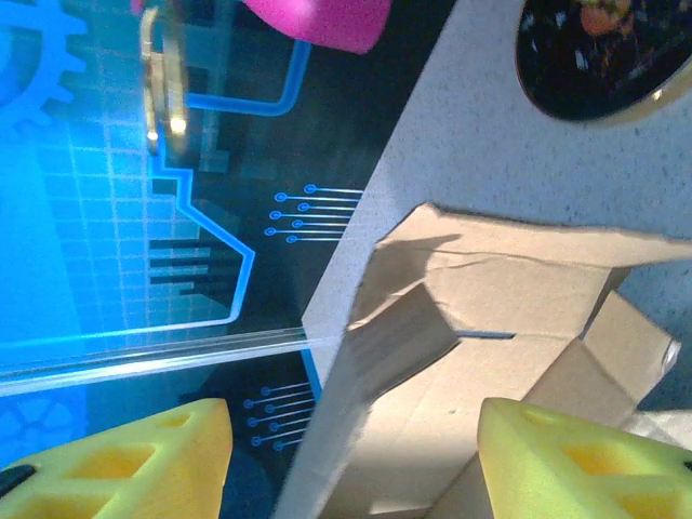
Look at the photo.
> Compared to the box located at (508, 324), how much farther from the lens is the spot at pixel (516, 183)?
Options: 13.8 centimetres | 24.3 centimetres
13.8 centimetres
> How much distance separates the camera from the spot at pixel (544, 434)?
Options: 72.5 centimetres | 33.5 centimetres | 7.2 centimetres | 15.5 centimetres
7.2 centimetres
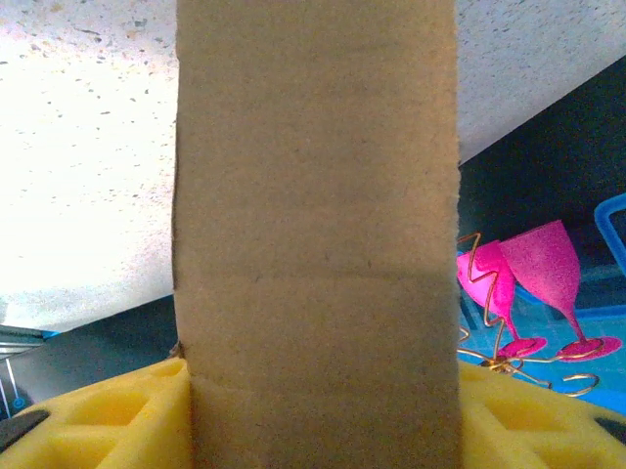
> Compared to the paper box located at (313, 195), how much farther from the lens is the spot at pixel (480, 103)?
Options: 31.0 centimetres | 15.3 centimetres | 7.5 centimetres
31.0 centimetres
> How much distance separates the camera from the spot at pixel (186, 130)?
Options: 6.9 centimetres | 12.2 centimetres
6.9 centimetres
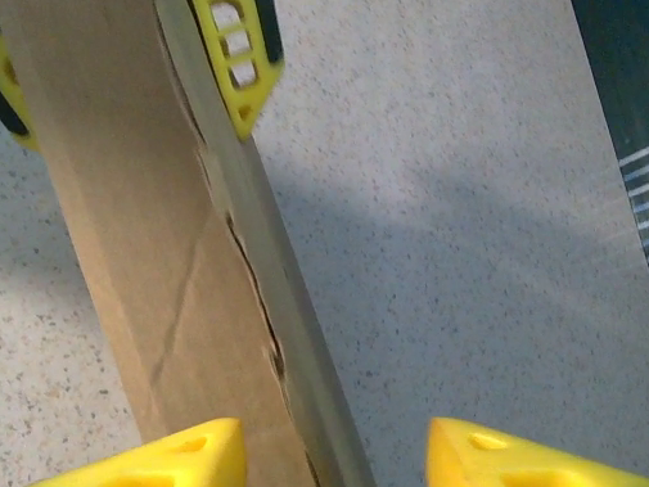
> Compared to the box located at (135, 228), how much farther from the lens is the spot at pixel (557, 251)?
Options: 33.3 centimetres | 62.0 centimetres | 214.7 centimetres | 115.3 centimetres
33.3 centimetres
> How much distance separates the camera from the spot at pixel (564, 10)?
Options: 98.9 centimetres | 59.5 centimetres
59.5 centimetres
